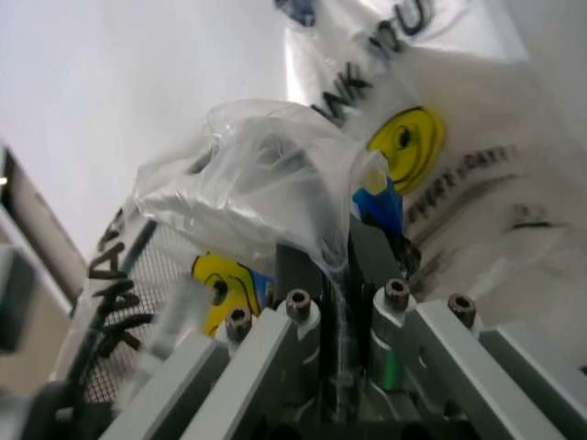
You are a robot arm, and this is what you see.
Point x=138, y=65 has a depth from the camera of 51.9 centimeters.
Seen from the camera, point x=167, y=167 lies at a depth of 16.2 centimeters.
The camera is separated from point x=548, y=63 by 29.2 centimeters.
